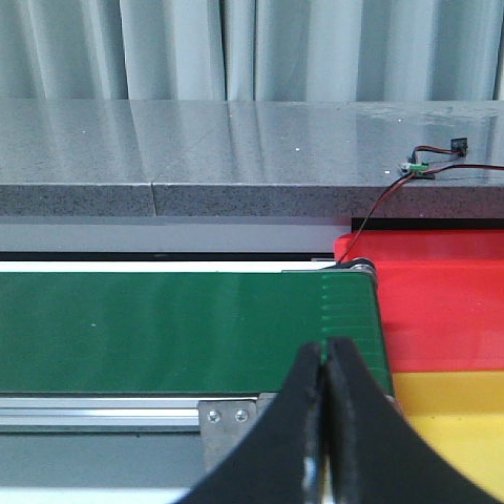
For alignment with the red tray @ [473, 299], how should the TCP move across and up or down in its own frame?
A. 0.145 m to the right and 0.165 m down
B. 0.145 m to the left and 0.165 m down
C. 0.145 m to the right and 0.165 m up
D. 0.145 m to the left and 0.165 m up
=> A.
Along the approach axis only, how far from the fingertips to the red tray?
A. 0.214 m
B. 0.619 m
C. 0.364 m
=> C.
